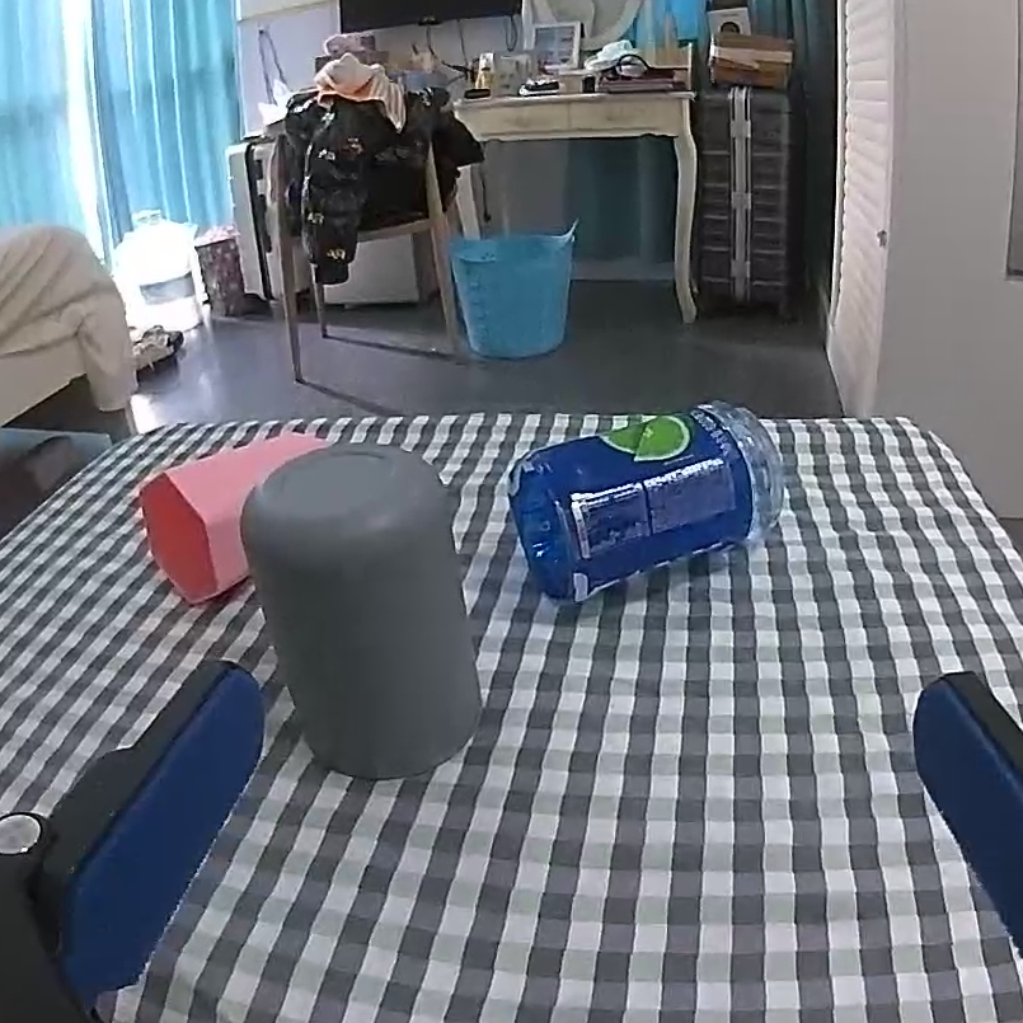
Could a parallel gripper set to 20 centimetres close around the blue bottle @ [644, 493]?
Yes.
Need to know how long the blue bottle @ [644, 493] is before moving on. Round it. Say it as you would aloud.
Twelve centimetres.
Which is farther from the spot the photo was taken from, the grey cup @ [355, 568] or the blue basket @ [517, 276]?
The blue basket.
